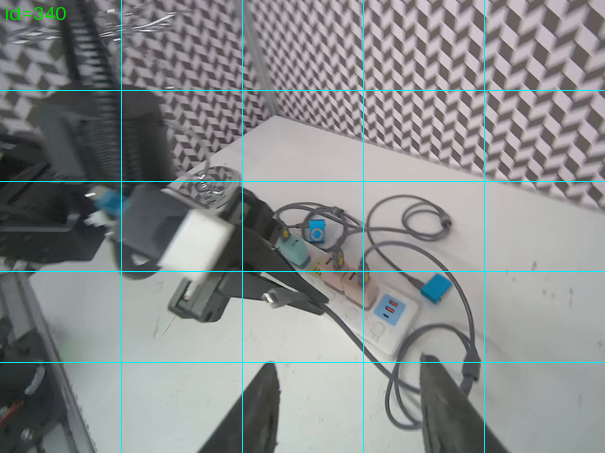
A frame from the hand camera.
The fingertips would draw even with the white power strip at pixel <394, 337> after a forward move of 19 cm.
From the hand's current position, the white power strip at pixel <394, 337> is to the right.
